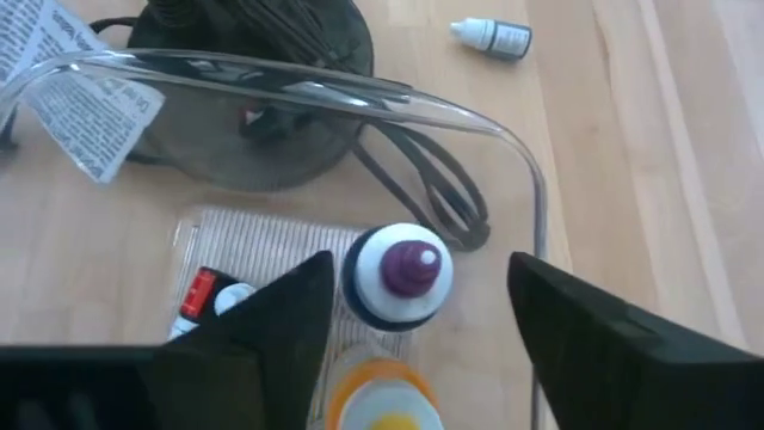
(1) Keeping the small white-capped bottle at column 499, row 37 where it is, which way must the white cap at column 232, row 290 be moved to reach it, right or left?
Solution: Right
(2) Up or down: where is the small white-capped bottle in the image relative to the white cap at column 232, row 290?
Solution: Up
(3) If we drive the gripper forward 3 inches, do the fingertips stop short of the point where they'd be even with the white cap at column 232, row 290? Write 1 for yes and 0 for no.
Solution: 0
